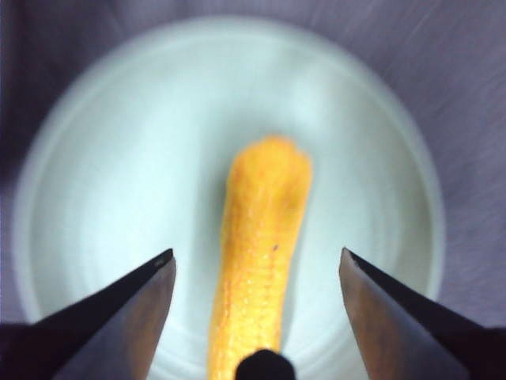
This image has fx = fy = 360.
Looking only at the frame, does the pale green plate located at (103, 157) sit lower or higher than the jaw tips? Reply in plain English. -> The pale green plate located at (103, 157) is higher in the frame.
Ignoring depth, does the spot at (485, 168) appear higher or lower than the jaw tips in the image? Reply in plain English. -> In the image, the spot at (485, 168) appears higher than the jaw tips.
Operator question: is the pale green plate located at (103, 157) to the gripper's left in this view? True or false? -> True.
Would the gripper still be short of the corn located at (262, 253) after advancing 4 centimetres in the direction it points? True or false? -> False.
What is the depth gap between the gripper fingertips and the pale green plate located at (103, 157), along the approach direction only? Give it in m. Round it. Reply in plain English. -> For the fingertips to be even with the pale green plate located at (103, 157), the arm must advance 0.06 metres.
